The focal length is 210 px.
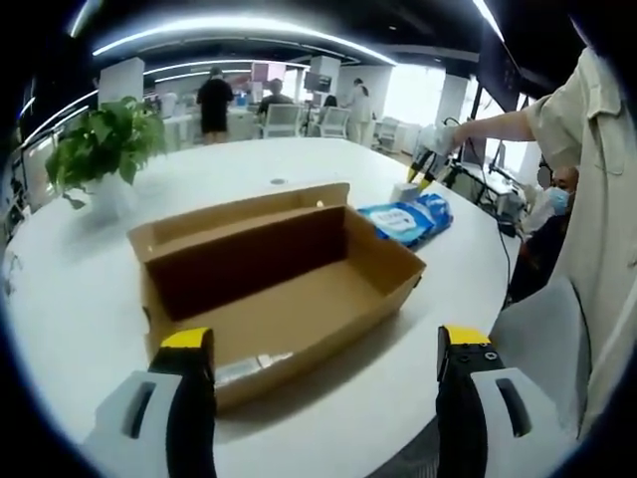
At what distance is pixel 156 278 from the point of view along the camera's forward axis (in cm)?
17.7

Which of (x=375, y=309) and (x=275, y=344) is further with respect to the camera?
(x=275, y=344)

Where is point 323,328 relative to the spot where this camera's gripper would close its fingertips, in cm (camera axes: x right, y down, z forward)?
(-0.1, 6.1, 11.8)

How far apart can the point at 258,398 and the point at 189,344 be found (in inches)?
5.51

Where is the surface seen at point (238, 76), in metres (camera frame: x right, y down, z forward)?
(-2.264, -4.129, 3.860)

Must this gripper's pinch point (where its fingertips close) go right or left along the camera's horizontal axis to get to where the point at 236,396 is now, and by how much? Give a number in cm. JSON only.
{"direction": "left", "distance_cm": 7.4}

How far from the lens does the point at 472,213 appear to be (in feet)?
2.099

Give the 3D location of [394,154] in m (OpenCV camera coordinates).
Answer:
(1.585, -1.926, 4.473)

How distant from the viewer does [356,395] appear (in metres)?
0.178

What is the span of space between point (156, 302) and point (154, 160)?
0.866m

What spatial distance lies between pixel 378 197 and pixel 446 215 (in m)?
0.197

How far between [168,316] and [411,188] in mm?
587

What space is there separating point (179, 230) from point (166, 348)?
1.001 ft

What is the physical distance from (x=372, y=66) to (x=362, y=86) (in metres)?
2.914

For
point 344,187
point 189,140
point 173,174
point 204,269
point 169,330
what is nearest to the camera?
point 169,330

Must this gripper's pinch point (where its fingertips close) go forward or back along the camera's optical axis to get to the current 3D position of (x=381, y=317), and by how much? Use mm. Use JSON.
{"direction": "forward", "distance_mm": 105}

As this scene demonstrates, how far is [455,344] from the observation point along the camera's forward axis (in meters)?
0.082

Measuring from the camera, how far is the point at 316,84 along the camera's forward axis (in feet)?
9.854

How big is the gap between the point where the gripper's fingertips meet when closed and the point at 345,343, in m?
0.099

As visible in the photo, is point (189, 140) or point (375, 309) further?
point (189, 140)

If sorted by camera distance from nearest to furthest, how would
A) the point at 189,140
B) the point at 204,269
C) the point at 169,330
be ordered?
1. the point at 169,330
2. the point at 204,269
3. the point at 189,140

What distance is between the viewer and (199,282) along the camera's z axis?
21.9 cm

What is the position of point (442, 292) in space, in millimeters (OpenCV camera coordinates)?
(201, 95, 317)

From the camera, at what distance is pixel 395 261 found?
264mm

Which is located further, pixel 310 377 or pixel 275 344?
pixel 275 344

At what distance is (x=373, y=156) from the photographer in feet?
3.223

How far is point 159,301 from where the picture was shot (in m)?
0.175
